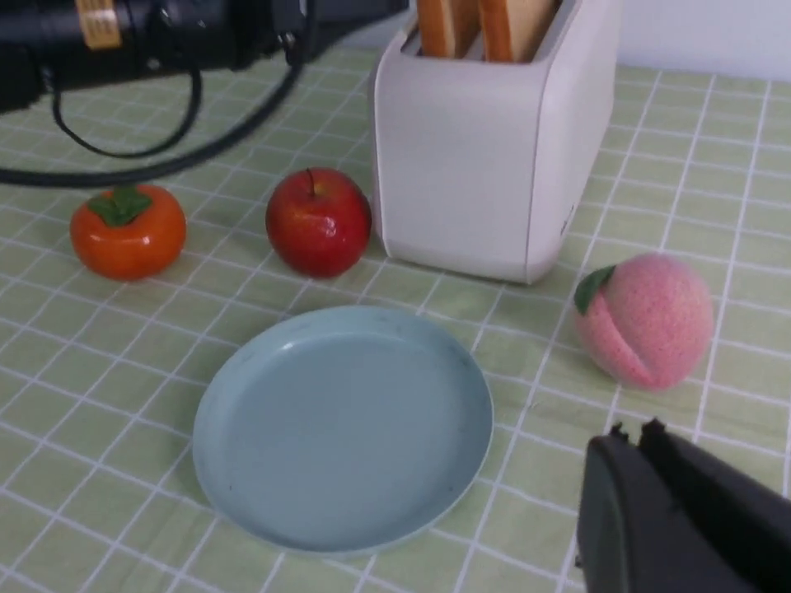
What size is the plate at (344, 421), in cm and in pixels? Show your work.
Physical span ≈ 18.5 cm
Edge pixels: (194, 430), (492, 430)
Apparent span = 492 − 194 = 298 px
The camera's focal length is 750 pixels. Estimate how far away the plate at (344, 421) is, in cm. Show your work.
Distance = focal length × physical span / apparent span = 750 × 18.5 / 298 = 46.6 cm
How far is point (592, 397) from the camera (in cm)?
46.4
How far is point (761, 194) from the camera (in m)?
0.575
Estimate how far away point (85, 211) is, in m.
0.596
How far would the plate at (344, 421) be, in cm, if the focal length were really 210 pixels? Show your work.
Distance = focal length × physical span / apparent span = 210 × 18.5 / 298 = 13.0 cm
